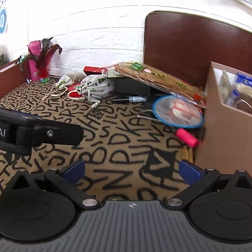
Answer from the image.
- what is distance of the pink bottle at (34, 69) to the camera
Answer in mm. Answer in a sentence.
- The camera sees the pink bottle at (34, 69) at a depth of 523mm.
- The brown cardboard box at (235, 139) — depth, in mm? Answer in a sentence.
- In this image, the depth of the brown cardboard box at (235, 139) is roughly 135mm.
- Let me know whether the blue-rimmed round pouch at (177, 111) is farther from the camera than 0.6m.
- no
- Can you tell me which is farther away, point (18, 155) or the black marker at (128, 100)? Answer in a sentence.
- Of point (18, 155) and the black marker at (128, 100), the more remote from the camera is the black marker at (128, 100).
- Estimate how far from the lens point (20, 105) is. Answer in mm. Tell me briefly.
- Point (20, 105) sits 375mm from the camera.
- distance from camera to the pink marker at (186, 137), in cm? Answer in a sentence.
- The camera is separated from the pink marker at (186, 137) by 23.8cm.
